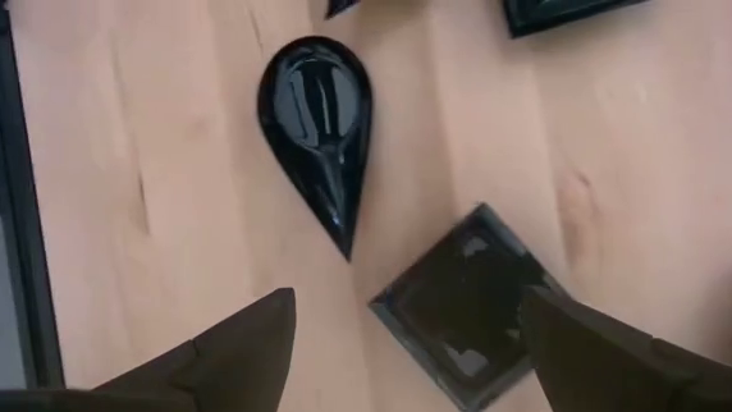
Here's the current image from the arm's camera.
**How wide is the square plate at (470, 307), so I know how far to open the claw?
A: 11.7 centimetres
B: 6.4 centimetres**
B

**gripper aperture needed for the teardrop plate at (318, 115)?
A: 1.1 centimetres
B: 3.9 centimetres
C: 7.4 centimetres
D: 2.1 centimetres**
B

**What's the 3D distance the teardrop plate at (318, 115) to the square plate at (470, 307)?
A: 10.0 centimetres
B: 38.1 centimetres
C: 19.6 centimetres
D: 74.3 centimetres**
A

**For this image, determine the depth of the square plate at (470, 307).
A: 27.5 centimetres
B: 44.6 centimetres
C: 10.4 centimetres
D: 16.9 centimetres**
D

